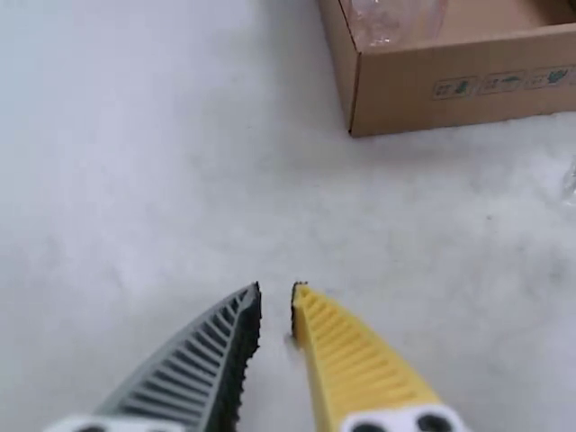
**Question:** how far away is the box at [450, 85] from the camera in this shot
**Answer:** 7.5 in

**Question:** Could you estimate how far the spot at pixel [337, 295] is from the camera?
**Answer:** 6.6 in

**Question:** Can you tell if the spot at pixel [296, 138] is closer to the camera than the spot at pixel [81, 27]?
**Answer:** yes

